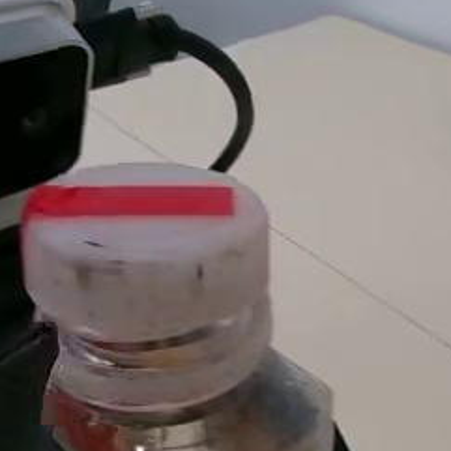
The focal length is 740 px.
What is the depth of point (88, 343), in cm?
10.8
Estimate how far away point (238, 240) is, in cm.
10.5
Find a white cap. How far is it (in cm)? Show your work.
Position in the image: (145, 251)
Edge pixels: (23, 252), (268, 252)
Apparent span = 268 - 23 = 245 px
Physical span: about 3.6 cm
Distance = focal length * physical span / apparent span = 740 * 3.6 / 245 = 10.9 cm
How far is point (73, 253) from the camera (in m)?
0.10
